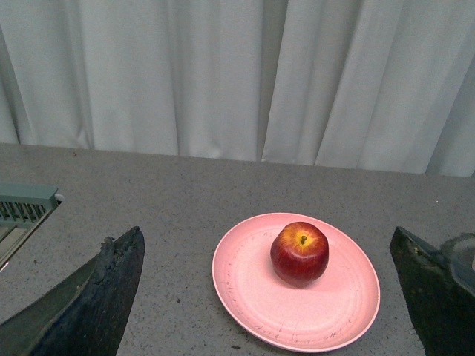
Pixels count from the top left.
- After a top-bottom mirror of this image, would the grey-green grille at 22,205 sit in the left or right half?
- left
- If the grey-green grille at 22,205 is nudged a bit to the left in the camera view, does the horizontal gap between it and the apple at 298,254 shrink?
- no
